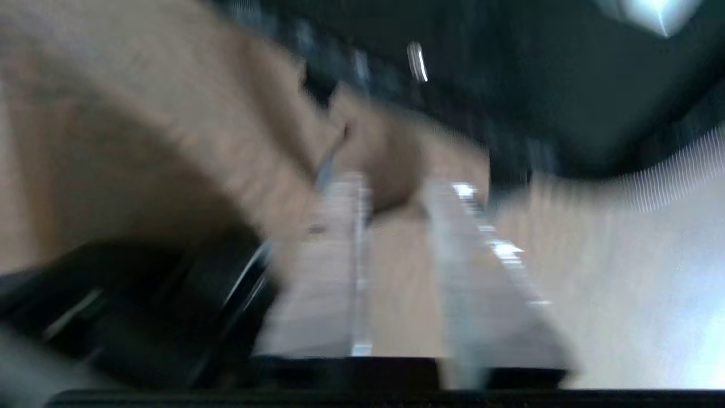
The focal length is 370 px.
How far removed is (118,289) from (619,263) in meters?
0.51

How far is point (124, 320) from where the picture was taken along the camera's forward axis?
324 millimetres

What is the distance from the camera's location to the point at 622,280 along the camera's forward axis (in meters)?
0.39

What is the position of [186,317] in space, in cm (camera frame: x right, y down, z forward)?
(-17.6, 11.1, 35.8)

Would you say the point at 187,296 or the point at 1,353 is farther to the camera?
the point at 187,296

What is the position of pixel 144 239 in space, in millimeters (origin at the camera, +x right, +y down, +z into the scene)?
(-347, 54, 568)

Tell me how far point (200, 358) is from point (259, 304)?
10.2 centimetres

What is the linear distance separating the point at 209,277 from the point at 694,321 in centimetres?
52.6

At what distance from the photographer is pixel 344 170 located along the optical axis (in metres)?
0.41

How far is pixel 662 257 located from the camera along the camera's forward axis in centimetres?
36.6

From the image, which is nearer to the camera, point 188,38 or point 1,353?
point 1,353

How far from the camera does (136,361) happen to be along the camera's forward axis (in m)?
0.30

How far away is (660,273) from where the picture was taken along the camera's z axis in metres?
0.37

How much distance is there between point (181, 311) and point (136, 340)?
0.05 meters

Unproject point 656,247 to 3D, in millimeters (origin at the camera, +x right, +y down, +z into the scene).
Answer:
(295, 42, 363)

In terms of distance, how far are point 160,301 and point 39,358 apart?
3.96 inches

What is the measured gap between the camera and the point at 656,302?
38.9cm

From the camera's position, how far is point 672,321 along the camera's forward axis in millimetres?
393

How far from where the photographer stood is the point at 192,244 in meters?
0.54

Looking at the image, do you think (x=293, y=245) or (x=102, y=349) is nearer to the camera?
(x=102, y=349)

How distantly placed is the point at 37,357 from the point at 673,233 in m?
0.57
